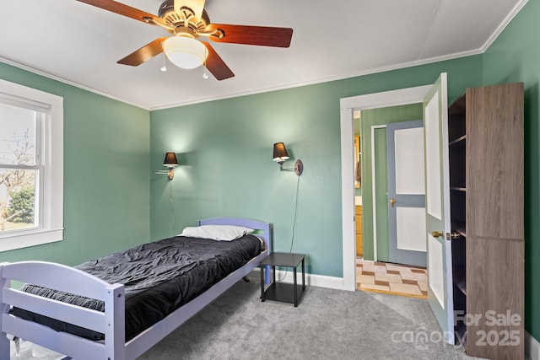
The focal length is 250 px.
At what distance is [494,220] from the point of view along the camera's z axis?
1756mm

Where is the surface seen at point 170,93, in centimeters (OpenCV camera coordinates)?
(-139, -121, 345)

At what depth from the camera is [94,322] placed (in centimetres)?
131

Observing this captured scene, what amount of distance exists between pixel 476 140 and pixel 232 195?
2726mm

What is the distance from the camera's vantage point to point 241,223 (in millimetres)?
3414

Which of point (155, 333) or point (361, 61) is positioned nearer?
point (155, 333)

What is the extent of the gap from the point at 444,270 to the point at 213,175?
9.48 feet

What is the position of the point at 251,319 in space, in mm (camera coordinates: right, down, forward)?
(-170, 1310, 2318)

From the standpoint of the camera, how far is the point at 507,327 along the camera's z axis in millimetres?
1717

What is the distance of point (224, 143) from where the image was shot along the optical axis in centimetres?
360

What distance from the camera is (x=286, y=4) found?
5.80 ft

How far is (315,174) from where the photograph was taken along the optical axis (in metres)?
3.08

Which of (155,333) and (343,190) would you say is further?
(343,190)

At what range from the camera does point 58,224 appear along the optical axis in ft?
9.33

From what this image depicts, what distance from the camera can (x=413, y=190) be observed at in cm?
369

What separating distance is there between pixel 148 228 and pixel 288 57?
3.36 metres

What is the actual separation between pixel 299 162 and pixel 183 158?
6.14ft

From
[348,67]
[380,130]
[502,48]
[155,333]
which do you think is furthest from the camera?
[380,130]

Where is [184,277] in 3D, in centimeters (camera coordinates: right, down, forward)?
(-65, 74, 188)

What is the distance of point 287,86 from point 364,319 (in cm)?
274

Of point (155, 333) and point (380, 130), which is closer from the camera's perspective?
point (155, 333)

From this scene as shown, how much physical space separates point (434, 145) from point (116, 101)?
397 centimetres

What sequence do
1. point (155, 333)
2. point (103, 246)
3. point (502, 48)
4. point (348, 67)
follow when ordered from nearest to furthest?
point (155, 333) → point (502, 48) → point (348, 67) → point (103, 246)
